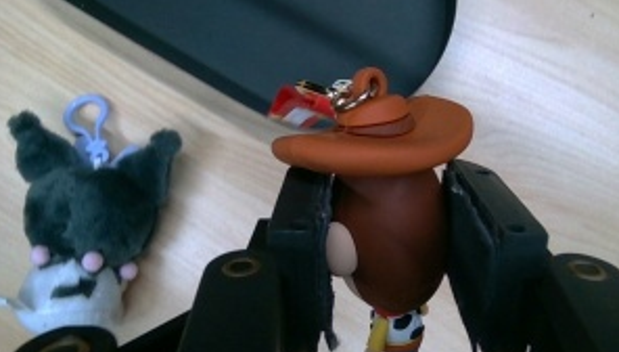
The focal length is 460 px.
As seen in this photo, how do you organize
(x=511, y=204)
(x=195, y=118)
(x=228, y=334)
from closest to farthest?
(x=228, y=334)
(x=511, y=204)
(x=195, y=118)

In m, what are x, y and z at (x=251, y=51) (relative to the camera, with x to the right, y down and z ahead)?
(-0.036, -0.079, 0.293)

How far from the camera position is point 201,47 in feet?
0.974

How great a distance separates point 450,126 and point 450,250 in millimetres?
26

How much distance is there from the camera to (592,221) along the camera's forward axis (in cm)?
27.0

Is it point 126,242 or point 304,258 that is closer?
point 304,258

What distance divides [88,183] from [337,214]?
0.680 feet

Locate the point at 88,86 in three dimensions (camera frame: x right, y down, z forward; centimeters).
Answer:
(-14.1, -5.7, 30.6)

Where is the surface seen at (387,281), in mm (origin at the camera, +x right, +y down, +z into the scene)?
(16, 22, 93)

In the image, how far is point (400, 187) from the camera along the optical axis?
3.55 inches

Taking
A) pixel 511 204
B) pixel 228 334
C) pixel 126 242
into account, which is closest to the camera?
pixel 228 334

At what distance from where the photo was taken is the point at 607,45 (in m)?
0.270

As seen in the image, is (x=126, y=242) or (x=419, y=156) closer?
(x=419, y=156)

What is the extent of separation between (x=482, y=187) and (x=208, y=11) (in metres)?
0.253

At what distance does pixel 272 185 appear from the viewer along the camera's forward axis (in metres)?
0.292

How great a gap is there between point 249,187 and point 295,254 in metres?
0.221

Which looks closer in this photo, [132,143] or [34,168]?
[34,168]

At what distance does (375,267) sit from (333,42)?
0.721 feet

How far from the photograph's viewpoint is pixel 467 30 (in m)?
0.280

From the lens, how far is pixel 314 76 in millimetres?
288

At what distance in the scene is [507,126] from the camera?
27.6 cm

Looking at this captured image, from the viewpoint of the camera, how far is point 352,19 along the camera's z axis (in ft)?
0.937

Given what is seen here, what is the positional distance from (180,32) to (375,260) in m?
0.252
